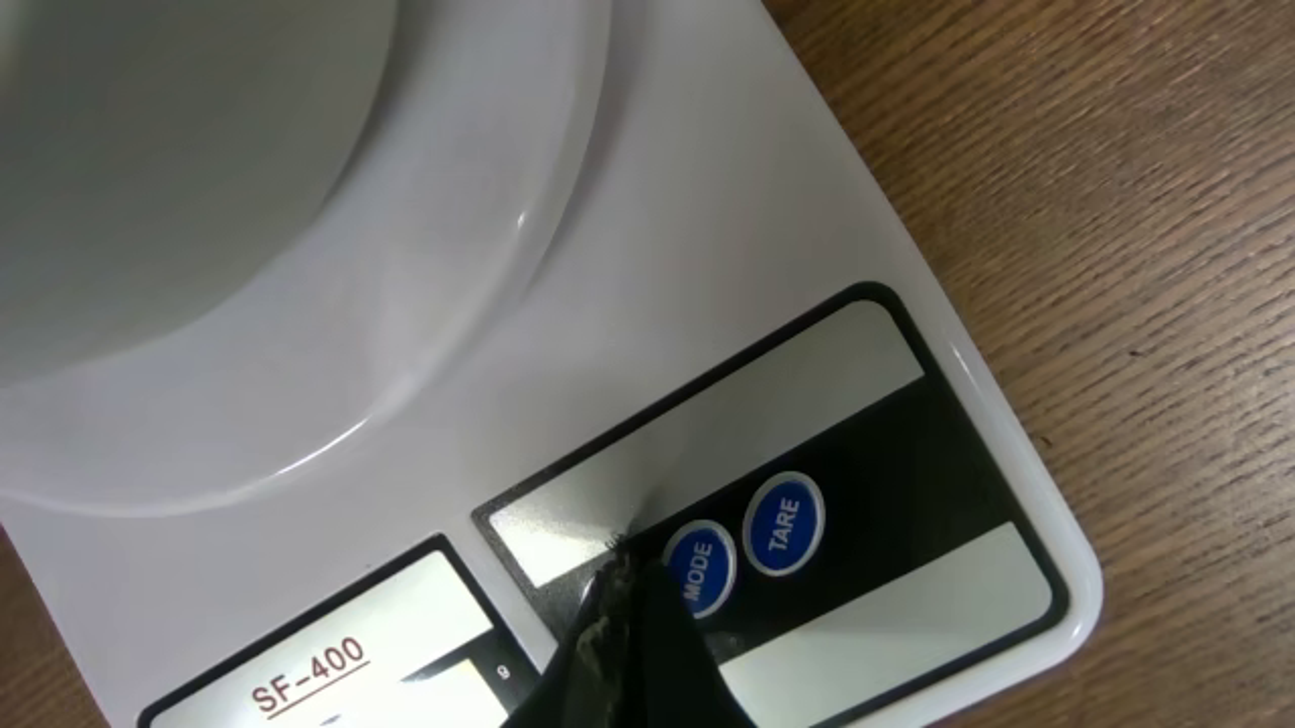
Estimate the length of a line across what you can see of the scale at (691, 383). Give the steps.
Real size ≈ 12.5 cm
Edges: (67, 364), (981, 362)
Size in the image = √((981 - 67)² + (364 - 362)²) = 914 px
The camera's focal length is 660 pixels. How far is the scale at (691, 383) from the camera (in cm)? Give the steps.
Distance from the camera = focal length · real size / size in the image = 660 · 12.5 / 914 = 9.0 cm
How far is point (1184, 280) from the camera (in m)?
0.10
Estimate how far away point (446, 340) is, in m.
0.09
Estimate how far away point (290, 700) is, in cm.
10.8
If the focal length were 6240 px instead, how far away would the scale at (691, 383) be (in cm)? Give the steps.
Distance from the camera = focal length · real size / size in the image = 6240 · 12.5 / 914 = 85.3 cm
